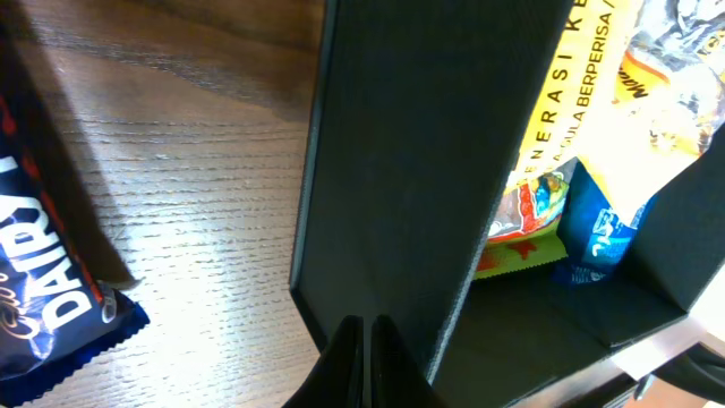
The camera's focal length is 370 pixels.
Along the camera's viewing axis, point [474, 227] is 0.07 m out.
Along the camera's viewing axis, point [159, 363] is 0.15 m out.
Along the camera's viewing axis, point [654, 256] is 0.20 m out.
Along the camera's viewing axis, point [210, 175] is 0.12 m out.
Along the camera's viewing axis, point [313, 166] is 0.14 m out.
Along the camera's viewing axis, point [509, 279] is 0.19 m out.
